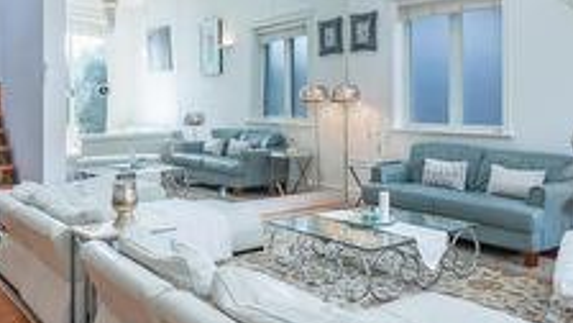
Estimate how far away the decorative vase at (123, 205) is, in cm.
327.7
